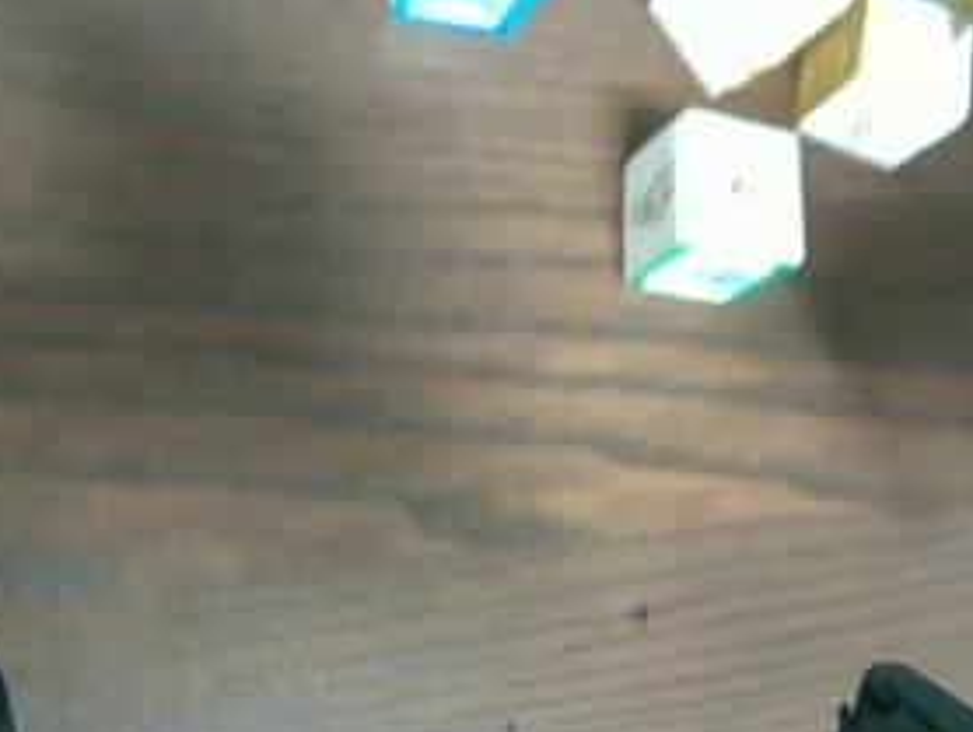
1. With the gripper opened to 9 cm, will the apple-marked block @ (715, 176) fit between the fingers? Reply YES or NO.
YES.
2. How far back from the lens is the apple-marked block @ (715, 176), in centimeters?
About 24.4 cm.
